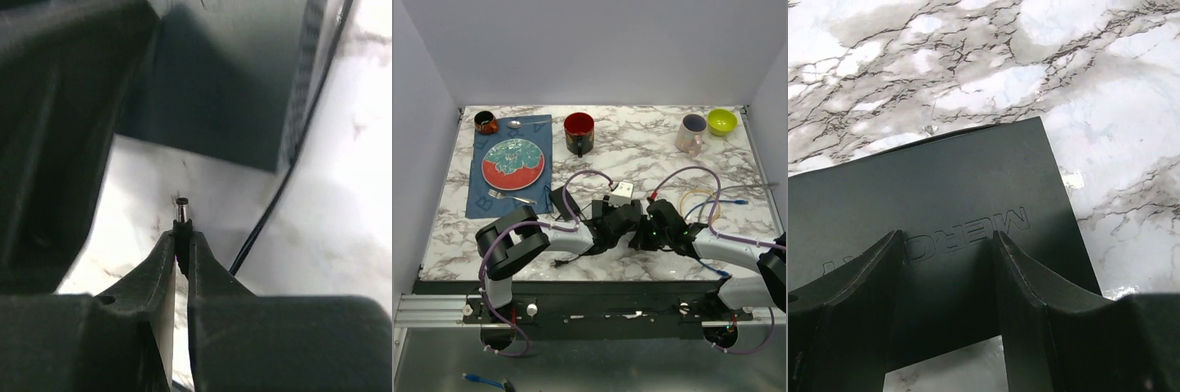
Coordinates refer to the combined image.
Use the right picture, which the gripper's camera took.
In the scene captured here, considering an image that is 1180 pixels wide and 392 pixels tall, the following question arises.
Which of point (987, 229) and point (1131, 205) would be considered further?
point (1131, 205)

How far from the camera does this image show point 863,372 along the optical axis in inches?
3.22

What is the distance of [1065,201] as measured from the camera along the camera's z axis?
0.165 metres

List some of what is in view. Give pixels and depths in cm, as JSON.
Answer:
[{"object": "switch", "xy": [904, 196], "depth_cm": 15.2}]

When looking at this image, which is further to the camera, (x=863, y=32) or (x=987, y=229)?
(x=863, y=32)

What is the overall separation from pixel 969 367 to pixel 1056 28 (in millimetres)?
215

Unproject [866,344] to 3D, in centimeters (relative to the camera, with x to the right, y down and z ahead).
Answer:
(-3.1, 4.0, 8.2)

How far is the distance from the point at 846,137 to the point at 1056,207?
123 millimetres

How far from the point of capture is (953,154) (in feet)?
0.527

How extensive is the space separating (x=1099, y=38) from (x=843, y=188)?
0.190m

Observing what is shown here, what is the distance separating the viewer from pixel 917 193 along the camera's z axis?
15.4 centimetres

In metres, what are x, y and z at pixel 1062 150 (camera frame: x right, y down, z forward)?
(0.048, -0.028, 0.199)

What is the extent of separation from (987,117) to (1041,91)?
0.130 ft

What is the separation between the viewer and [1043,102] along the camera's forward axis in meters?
0.203

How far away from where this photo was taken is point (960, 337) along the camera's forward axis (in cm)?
14.5

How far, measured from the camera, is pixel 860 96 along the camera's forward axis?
186mm

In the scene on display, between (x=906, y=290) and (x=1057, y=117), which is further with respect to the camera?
(x=1057, y=117)

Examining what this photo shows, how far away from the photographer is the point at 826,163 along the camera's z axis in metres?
0.175
